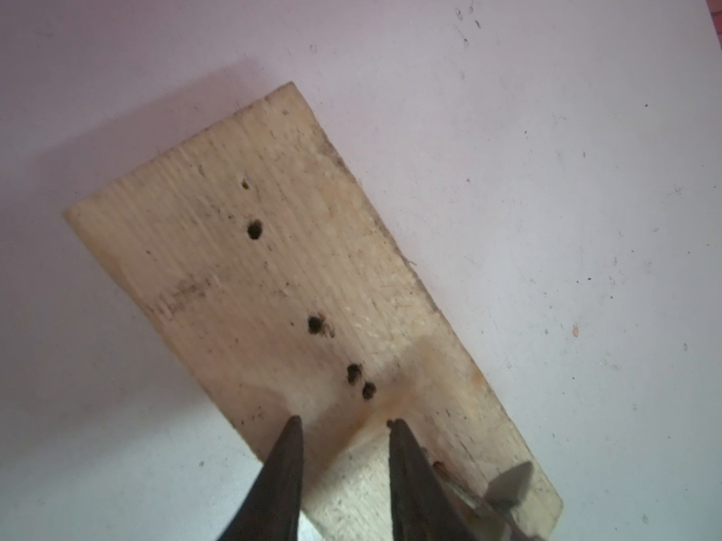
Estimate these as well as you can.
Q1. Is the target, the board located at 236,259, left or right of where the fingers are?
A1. Left, no doubt.

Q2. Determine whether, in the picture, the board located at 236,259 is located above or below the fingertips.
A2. The board located at 236,259 appears above the fingertips in the picture.

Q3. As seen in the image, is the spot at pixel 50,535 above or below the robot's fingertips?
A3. The spot at pixel 50,535 appears below the robot's fingertips in the image.

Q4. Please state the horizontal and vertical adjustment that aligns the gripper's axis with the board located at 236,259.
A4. The gripper should go 35 mm to the left and 45 mm up.

